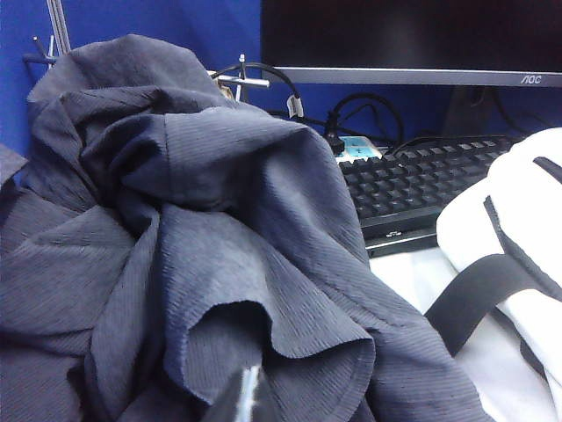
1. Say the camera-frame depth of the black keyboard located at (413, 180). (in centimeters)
~44.0 cm
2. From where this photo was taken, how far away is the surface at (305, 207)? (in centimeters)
~22.8 cm
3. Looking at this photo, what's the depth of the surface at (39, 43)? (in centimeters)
~39.0 cm
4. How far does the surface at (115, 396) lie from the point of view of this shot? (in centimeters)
~19.0 cm
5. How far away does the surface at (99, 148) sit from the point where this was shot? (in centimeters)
~23.6 cm
